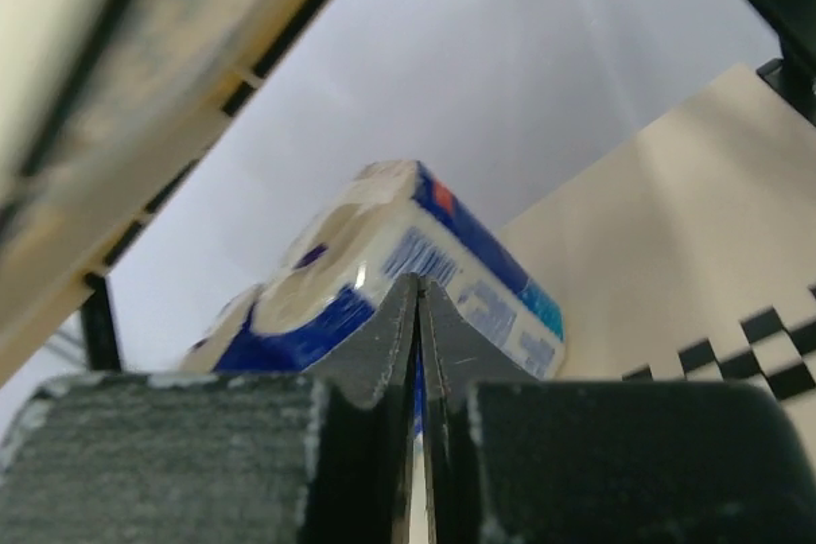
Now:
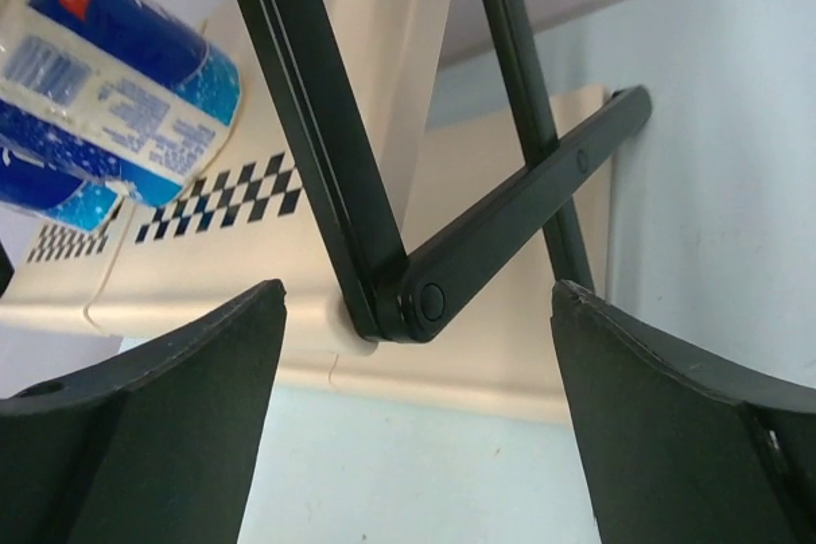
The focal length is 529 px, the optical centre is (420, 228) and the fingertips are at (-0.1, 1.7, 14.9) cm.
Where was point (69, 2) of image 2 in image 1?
[440, 201]
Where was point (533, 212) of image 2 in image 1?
out of view
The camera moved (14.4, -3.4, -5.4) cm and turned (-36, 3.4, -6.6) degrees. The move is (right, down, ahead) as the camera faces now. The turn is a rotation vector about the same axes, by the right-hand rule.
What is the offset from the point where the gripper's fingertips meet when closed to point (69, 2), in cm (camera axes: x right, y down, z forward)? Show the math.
In image 1: (440, 201)
Lens distortion: small
Corrected for the turn = (440, 201) rotated by (36, -3.4, 6.6) degrees = (436, -197)
Disparity in x = 436 - 69 = 367 px
Pixels from centre = 436 - 420 = 16 px
Depth = (focal length * move right - pixels from centre * move ahead) / disparity = (529 * 14.4 - 16 * (-5.4)) / 367 = (7617.6 - (-86.4)) / 367 = 7704 / 367 = 21.0 cm
Right of the camera ~ -14.2 cm
Down from the camera ~ -9.1 cm
Offset = (right, down, depth) - fingertips = (-14.2, -9.1, 21.0) - (-0.1, 1.7, 14.9) = (-14.1, -10.8, 6.1) cm
Is that point where the fingertips would close? no
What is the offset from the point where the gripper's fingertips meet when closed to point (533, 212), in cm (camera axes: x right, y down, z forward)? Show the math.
In image 1: out of view, so can't triangulate
Depth by eye ~ 21.1 cm
Right of the camera = (x - centre x) * depth / focal length = (533 - 420) * 21.1 / 529 = 4.5 cm
Down from the camera = (y - centre y) * depth / focal length = (212 - 228) * 21.1 / 529 = -0.6 cm
Offset = (right, down, depth) - fingertips = (4.5, -0.6, 21.1) - (-0.1, 1.7, 14.9) = (4.6, -2.3, 6.2) cm
Is that point where the fingertips would close? no
